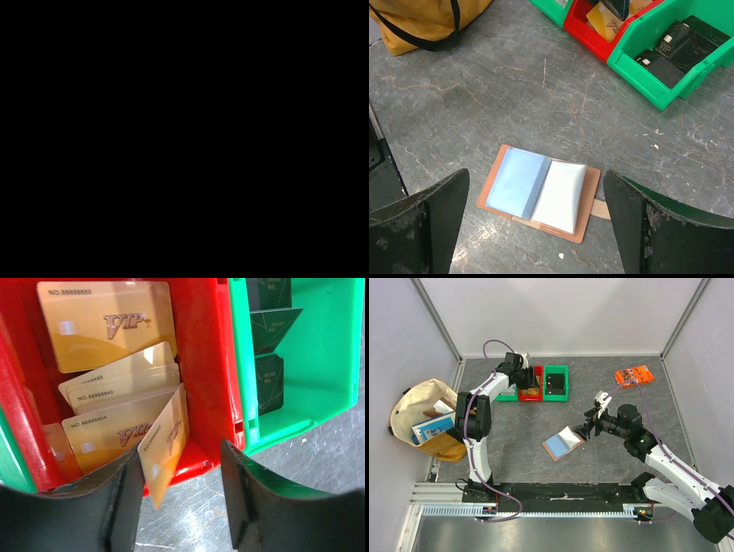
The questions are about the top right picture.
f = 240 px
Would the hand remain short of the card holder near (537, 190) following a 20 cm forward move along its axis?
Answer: No
